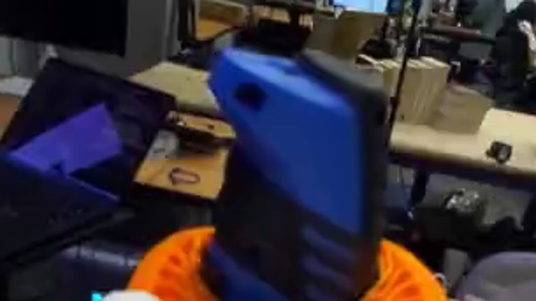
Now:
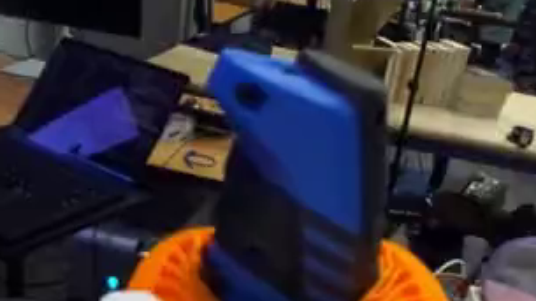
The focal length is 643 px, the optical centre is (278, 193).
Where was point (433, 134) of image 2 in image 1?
[414, 150]
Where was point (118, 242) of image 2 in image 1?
[104, 258]
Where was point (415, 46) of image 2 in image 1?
[396, 63]
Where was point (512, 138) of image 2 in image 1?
[491, 153]
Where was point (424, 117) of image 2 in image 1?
[405, 132]
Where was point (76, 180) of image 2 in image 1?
[62, 198]
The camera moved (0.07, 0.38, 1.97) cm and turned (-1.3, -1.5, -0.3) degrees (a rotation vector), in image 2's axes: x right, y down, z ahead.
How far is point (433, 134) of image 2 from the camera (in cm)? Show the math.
Same point in image 1: (414, 150)
Lens distortion: small
Corrected for the turn = (414, 150) rotated by (1.3, 1.5, 0.3) degrees = (432, 136)
Parallax in y = 136 - 134 = 2 px, too small to triangulate
Estimated depth: about 213.2 cm
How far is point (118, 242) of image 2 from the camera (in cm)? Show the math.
Same point in image 1: (104, 258)
Lens distortion: small
Corrected for the turn = (104, 258) rotated by (1.3, 1.5, 0.3) degrees = (122, 242)
Parallax in x = 122 - 118 = 4 px, too small to triangulate
Estimated depth: about 133.6 cm
